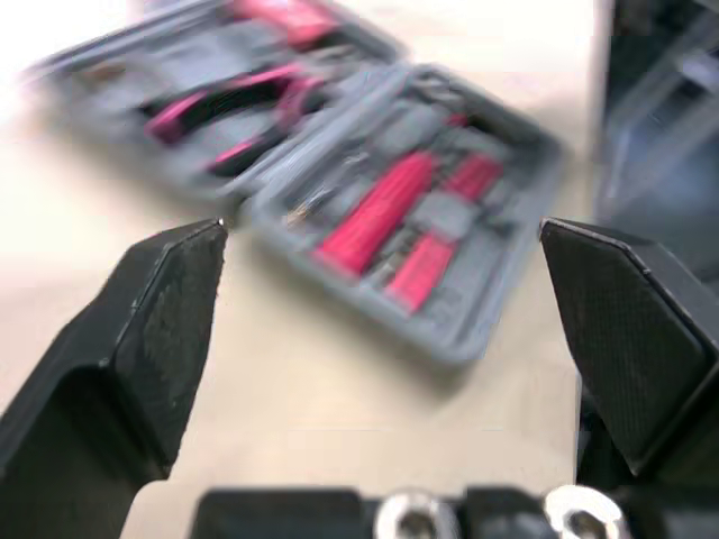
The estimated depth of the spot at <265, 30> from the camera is 0.319 metres.
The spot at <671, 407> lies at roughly 0.060 metres from the camera.
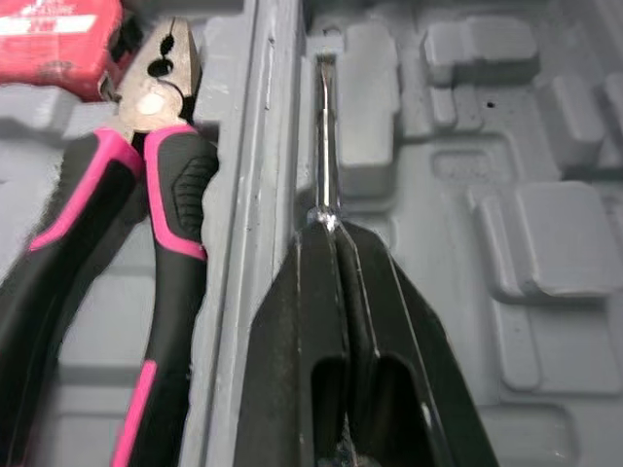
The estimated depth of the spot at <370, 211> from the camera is 0.117 metres.
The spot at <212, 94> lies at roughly 0.124 metres from the camera.
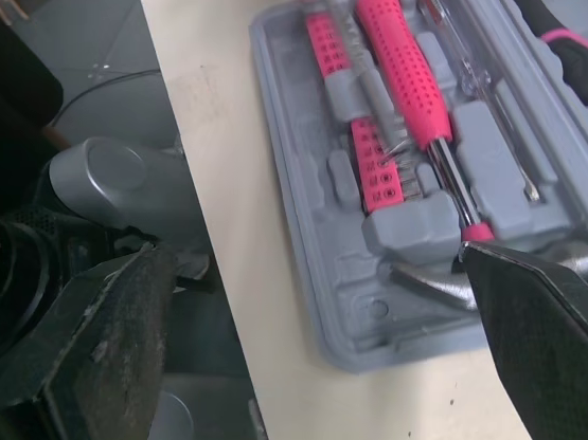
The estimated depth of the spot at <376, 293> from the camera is 0.170 metres.
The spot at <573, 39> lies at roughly 0.190 metres from the camera.
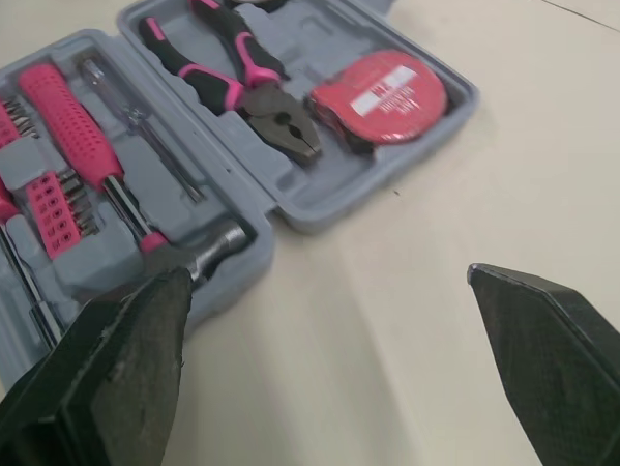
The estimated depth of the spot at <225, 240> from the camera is 0.177 metres.
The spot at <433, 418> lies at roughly 0.151 metres from the camera.
